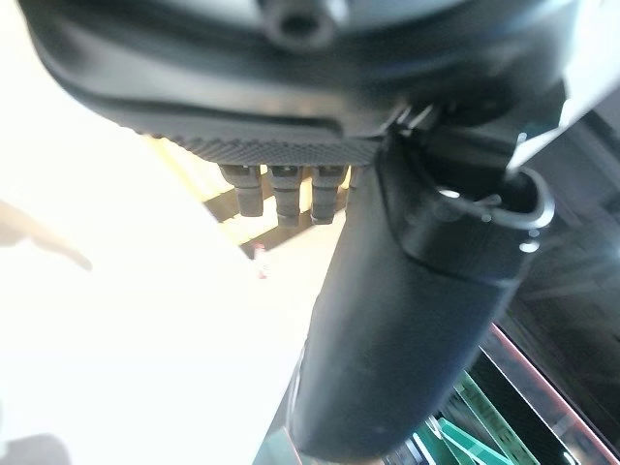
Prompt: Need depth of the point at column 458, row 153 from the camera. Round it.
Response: Roughly 0.05 metres.

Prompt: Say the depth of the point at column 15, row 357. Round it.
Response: Roughly 0.11 metres.

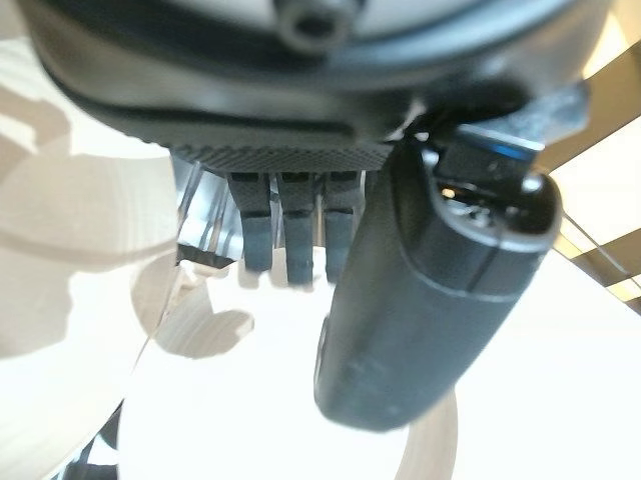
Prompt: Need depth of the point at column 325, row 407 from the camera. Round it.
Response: Roughly 0.08 metres.

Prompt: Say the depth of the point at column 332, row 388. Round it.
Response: Roughly 0.08 metres.

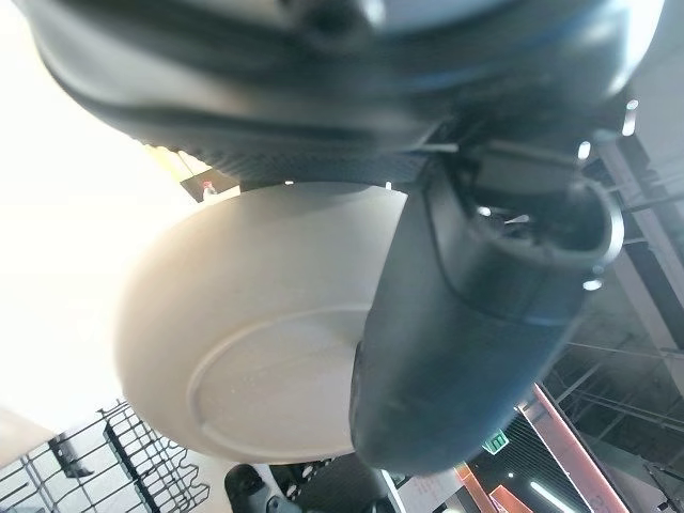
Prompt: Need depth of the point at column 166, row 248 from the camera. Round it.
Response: Roughly 0.09 metres.

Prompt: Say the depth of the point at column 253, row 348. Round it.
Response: Roughly 0.09 metres.

